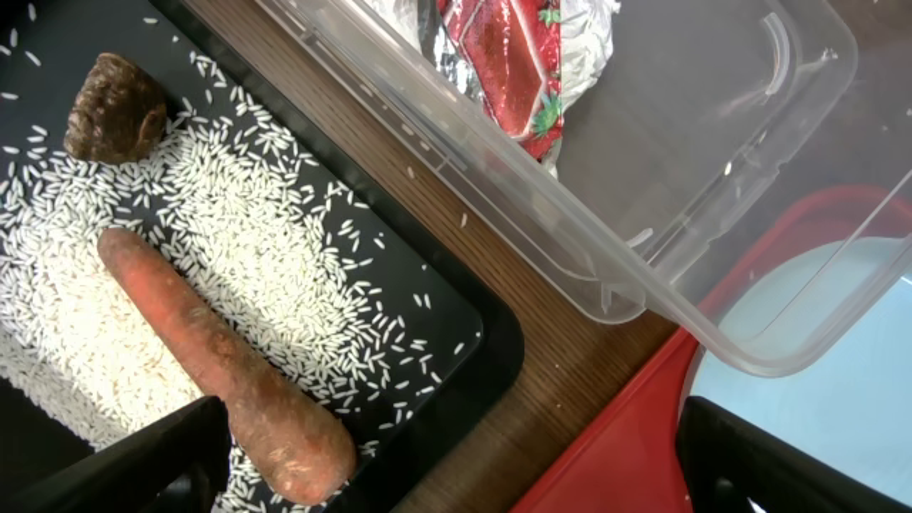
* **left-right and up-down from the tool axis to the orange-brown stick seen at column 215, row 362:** left: 9.9 centimetres and down: 5.0 centimetres
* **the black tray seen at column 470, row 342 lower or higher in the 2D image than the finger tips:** higher
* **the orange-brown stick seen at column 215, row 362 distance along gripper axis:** 8.1 centimetres
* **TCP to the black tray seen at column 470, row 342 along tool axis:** 11.3 centimetres
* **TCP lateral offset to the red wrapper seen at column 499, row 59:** right: 1.8 centimetres
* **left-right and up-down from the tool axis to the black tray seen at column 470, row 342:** right: 0.8 centimetres and down: 6.3 centimetres
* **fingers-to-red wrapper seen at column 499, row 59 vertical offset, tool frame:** up: 6.2 centimetres
